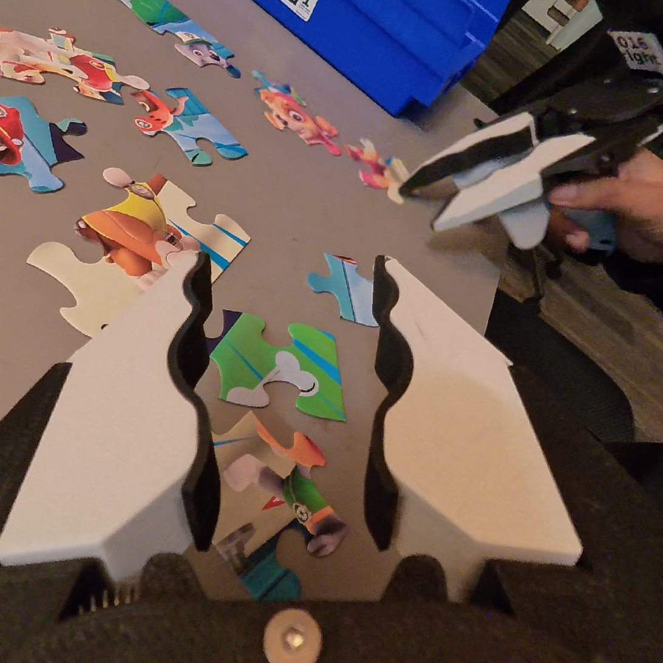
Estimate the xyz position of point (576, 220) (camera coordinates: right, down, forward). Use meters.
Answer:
(0.170, -0.079, 0.348)

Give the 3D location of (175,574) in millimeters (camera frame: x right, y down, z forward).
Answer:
(-19, 29, 59)

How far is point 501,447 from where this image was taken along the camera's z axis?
0.079 m

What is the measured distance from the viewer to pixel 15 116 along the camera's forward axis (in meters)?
0.211

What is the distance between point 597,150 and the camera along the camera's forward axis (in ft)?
0.915

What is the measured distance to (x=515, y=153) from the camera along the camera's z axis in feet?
1.133

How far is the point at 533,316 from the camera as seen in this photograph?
0.469 m

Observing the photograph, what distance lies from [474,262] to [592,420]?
0.187m

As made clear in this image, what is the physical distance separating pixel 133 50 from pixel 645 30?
0.983 feet

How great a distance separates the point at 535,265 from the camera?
6.511ft

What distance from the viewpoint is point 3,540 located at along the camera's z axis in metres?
0.062

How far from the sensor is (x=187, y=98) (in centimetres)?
28.8

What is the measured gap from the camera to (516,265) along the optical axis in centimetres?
203.0

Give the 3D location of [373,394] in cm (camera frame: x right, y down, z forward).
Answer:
(1.9, 2.8, 23.5)
